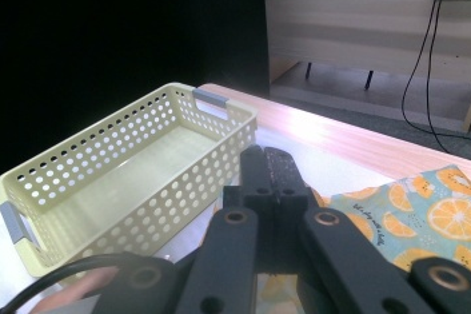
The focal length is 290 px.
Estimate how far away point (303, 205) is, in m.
0.079
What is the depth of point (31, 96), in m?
0.891
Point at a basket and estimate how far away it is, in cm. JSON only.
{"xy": [120, 179], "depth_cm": 45.2}
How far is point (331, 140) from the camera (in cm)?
46.0
